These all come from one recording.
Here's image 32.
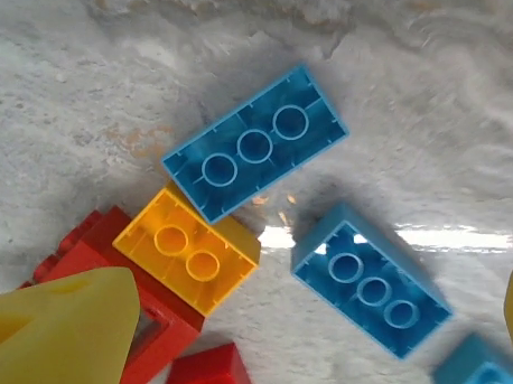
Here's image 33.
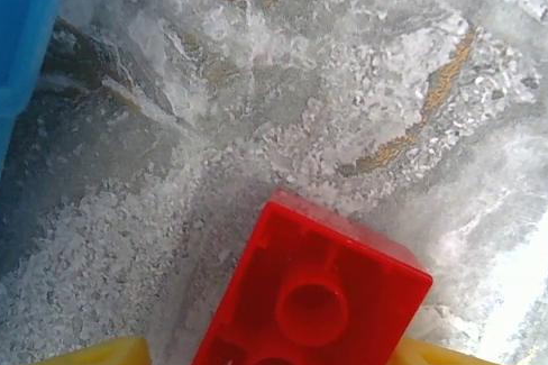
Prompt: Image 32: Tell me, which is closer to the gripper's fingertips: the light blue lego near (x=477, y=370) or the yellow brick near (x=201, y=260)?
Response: the yellow brick

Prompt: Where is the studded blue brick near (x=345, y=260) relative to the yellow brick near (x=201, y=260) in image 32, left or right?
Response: right

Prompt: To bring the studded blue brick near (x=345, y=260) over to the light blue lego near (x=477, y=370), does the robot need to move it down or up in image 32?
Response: down

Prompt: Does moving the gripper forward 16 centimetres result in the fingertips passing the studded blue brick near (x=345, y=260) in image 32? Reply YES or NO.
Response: YES

